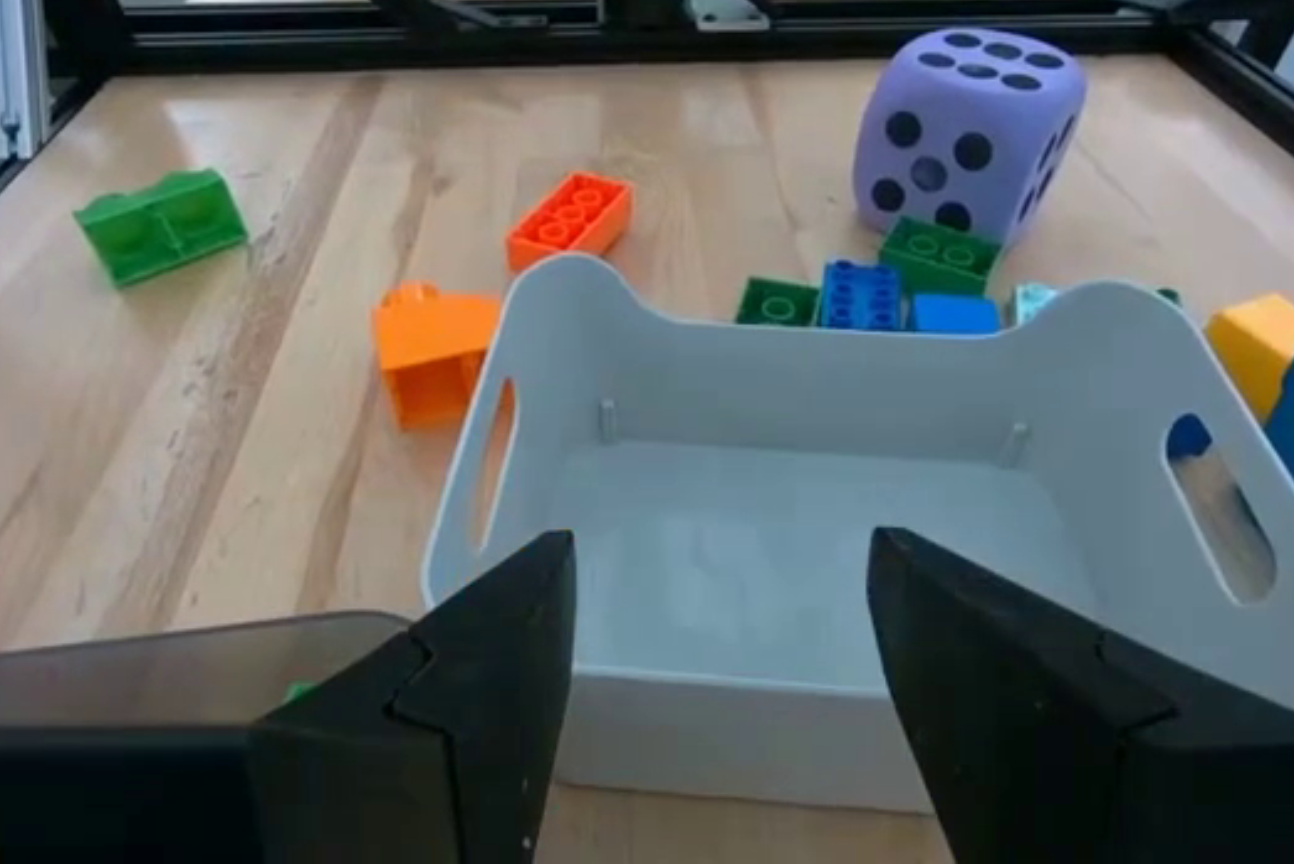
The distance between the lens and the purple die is 33.2 centimetres.
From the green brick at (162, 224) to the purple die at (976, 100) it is 36.4 centimetres.
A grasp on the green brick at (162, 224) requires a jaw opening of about 3.7 centimetres.
